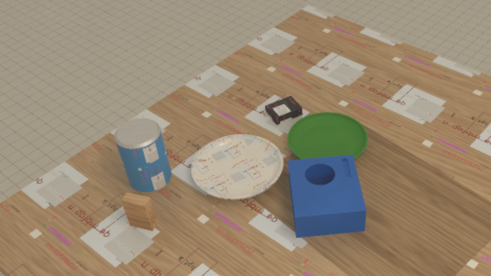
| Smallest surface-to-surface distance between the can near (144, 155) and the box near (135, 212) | 53 millimeters |
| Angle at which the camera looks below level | 41 degrees |
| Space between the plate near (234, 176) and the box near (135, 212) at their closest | 87 millimeters |
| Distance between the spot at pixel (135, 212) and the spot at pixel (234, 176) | 183 millimeters |
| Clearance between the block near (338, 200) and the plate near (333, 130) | 13 millimeters |
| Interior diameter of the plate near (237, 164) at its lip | 151 millimeters |
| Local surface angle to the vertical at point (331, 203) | 90 degrees |
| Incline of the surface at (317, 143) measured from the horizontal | 0 degrees |
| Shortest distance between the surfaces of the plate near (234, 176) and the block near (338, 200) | 14 millimeters |
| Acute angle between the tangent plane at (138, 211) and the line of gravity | 0 degrees |
